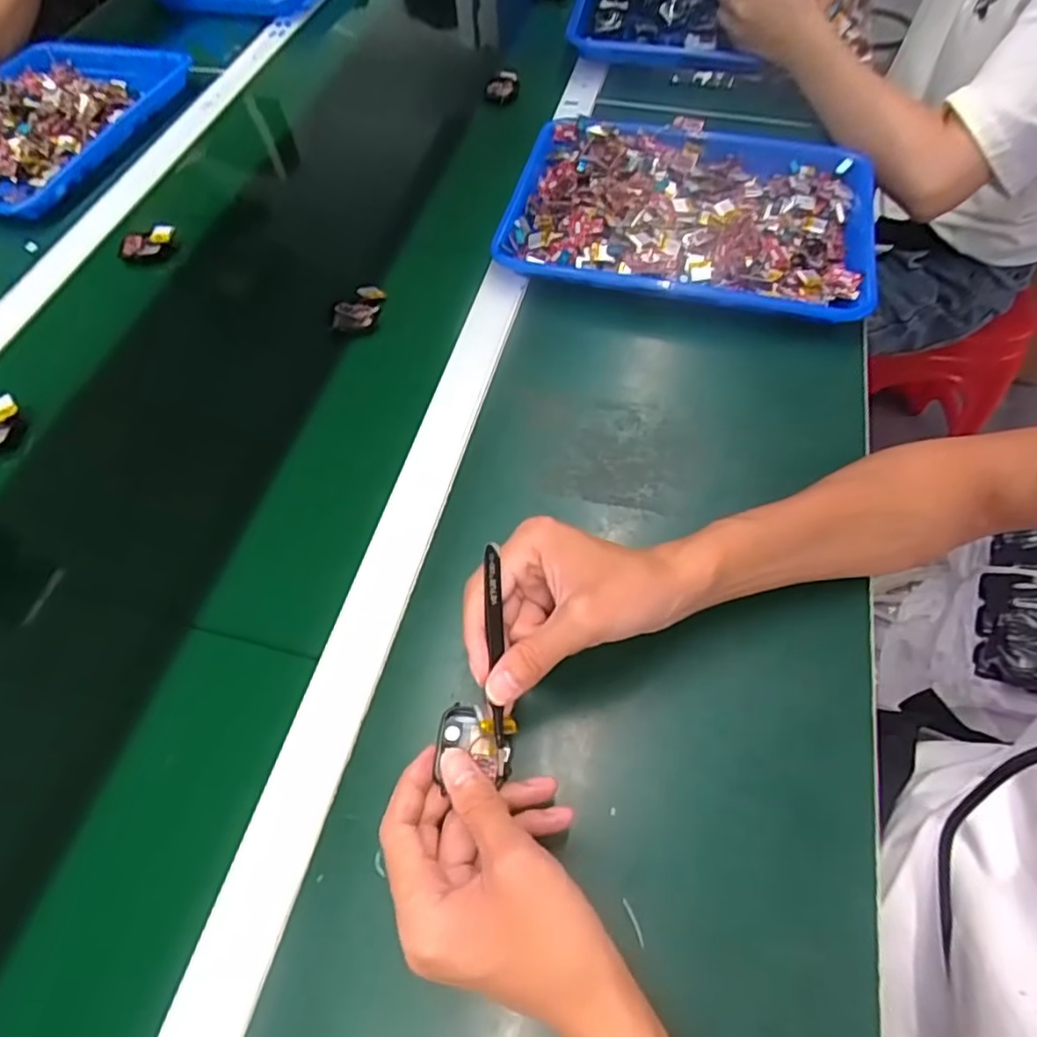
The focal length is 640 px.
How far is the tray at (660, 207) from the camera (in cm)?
61.6
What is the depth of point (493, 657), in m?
0.337
